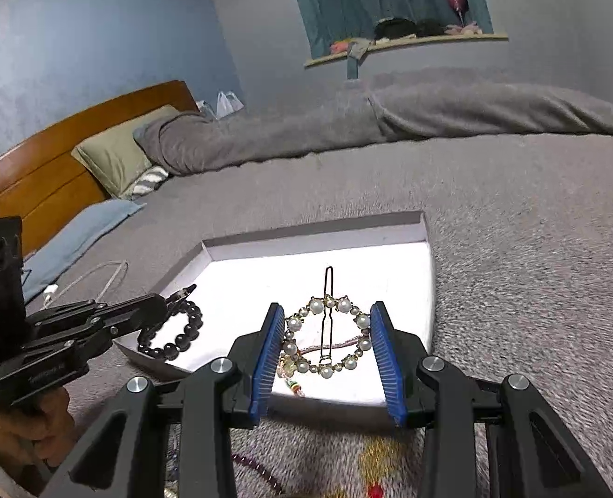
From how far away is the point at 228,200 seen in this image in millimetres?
621

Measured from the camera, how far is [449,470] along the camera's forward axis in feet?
0.133

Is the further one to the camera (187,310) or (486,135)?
(486,135)

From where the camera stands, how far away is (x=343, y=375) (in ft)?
0.577

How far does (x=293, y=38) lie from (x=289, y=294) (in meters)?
2.367

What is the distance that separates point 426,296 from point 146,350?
266 mm

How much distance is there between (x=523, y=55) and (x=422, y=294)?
2.290 m

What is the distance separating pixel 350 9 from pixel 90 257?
9.117 feet

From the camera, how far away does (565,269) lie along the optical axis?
165mm

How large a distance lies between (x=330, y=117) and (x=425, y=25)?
192.9 centimetres

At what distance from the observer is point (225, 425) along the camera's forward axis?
0.065 meters

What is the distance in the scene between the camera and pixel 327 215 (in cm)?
39.6

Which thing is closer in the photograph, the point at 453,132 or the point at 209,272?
the point at 209,272

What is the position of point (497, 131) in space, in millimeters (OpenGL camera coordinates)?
(410, 255, -481)

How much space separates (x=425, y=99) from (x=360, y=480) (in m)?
0.697

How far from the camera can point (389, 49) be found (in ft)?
5.586

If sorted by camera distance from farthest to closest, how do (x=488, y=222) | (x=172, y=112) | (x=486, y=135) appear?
(x=172, y=112)
(x=486, y=135)
(x=488, y=222)

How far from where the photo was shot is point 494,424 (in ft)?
0.193

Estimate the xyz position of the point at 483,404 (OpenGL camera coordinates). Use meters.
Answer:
(0.049, -0.044, -0.060)

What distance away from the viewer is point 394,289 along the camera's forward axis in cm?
22.9

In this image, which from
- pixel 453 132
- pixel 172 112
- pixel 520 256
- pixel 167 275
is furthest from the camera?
pixel 172 112

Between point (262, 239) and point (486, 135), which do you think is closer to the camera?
point (262, 239)

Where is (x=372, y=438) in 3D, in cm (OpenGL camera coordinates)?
(3.5, -10.7, -13.3)
